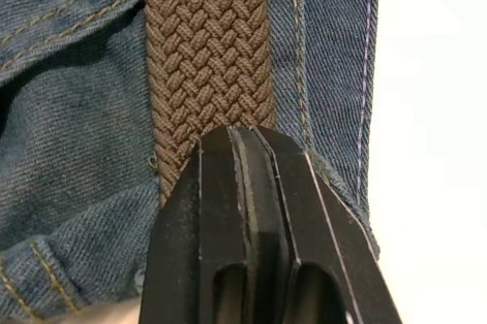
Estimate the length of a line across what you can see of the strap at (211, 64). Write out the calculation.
Actual span ≈ 2.9 cm
Endpoints: (149, 69), (270, 61)
Span in pixels = √((270 − 149)² + (69 − 61)²) = 121 px
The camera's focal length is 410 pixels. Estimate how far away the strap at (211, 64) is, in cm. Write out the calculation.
Depth = focal length × actual span ÷ span in pixels = 410 × 2.9 ÷ 121 = 9.8 cm
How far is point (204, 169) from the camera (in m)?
0.069
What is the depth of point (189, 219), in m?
0.063
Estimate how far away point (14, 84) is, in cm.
9.3
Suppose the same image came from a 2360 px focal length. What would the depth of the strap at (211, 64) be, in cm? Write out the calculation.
Depth = focal length × actual span ÷ span in pixels = 2360 × 2.9 ÷ 121 = 56.6 cm
